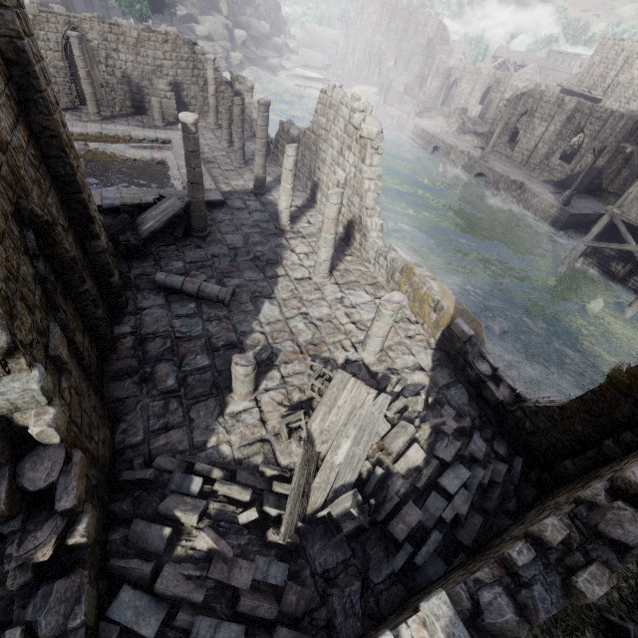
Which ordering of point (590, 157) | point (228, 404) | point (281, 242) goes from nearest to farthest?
point (228, 404) → point (281, 242) → point (590, 157)

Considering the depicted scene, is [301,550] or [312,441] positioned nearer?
[301,550]

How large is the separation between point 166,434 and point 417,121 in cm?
4970

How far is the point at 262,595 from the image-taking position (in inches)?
195

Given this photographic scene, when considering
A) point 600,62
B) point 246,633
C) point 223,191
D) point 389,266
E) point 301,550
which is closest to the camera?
point 246,633

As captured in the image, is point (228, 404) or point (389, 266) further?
point (389, 266)

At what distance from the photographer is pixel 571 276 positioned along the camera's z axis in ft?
73.5

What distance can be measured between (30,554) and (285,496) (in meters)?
3.85

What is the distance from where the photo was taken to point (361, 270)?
41.4 feet

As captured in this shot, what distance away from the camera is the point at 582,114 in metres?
29.6

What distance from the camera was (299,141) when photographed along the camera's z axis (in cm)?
1636

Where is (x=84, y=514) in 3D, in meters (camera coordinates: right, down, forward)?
(-3.04, 2.54, 4.13)

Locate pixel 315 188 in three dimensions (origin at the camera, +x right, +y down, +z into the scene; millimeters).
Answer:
(-173, -6452, 15820)

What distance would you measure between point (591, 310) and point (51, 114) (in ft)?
84.6

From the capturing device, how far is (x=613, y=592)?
7715 millimetres

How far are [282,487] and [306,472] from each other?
1.80 ft

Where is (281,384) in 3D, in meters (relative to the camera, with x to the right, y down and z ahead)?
(-0.97, 1.70, 8.30)

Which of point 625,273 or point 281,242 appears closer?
point 281,242

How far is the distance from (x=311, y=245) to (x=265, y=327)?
5112 mm

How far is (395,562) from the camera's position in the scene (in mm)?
5949

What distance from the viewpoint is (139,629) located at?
13.9 ft

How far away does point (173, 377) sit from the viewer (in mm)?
7832

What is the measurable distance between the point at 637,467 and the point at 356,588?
15.4 feet
